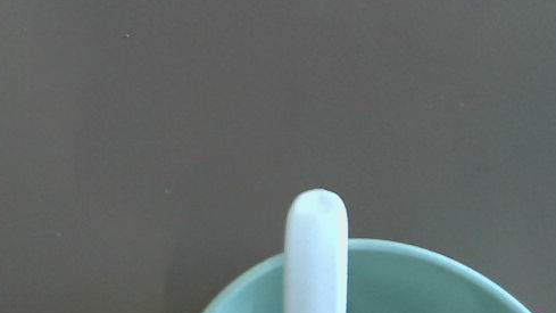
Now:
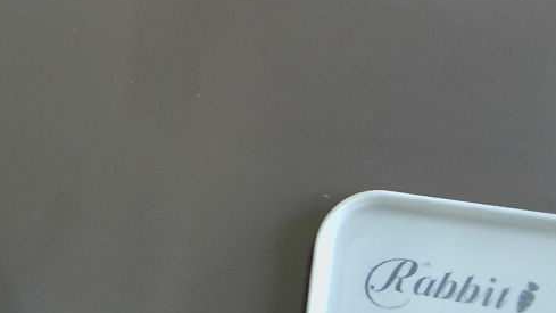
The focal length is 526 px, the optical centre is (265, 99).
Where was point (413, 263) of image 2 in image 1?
out of view
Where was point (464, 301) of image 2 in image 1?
out of view
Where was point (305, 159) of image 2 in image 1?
out of view
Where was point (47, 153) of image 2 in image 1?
[459, 11]
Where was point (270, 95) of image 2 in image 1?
out of view
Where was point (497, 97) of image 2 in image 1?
out of view
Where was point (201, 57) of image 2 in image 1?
out of view
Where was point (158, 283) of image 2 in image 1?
out of view
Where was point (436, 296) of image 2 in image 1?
out of view
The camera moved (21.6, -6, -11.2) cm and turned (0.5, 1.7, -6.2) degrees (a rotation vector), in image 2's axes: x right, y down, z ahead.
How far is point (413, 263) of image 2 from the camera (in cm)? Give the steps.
Match in image 1: out of view, so can't triangulate
Depth by eye ≈ 28.5 cm
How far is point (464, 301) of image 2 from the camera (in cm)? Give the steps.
Match in image 1: out of view, so can't triangulate
Depth by eye ≈ 27.9 cm
